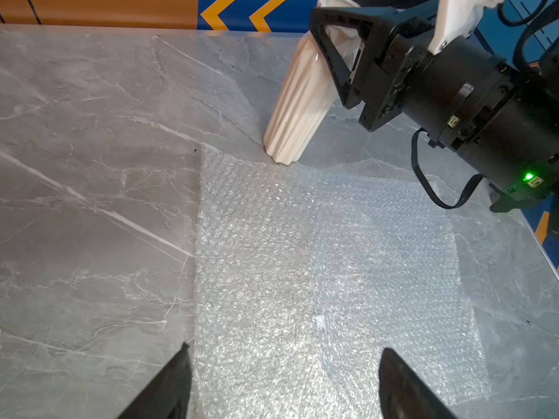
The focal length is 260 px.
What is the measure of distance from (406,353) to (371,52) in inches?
12.96

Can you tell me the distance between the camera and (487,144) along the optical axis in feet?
0.573

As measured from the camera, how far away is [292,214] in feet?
1.153

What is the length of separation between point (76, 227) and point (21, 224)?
0.042 m

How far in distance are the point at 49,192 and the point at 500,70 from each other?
397mm

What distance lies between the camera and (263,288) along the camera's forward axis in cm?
30.6

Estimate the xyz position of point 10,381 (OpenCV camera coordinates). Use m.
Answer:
(-0.216, 0.130, 0.218)

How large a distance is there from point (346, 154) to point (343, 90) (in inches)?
6.99

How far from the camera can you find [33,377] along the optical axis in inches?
8.76

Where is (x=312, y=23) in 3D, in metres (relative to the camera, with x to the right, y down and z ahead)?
(0.030, -0.153, 0.235)

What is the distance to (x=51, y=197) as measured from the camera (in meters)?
0.274

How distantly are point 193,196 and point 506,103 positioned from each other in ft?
0.969

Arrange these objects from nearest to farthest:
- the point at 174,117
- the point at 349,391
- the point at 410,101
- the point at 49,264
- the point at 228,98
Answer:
the point at 410,101, the point at 49,264, the point at 349,391, the point at 174,117, the point at 228,98

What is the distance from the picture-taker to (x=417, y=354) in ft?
1.107

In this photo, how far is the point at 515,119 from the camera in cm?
16.3

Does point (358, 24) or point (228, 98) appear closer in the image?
point (358, 24)

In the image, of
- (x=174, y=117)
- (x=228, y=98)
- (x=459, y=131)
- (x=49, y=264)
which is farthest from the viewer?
(x=228, y=98)

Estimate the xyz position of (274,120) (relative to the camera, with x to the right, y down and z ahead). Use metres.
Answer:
(-0.006, -0.104, 0.333)

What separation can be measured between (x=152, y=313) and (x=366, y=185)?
0.329m

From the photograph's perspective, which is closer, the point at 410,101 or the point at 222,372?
the point at 410,101

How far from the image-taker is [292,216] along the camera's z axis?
0.351m

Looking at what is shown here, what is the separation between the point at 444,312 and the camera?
37.4cm

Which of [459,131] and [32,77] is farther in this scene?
[32,77]
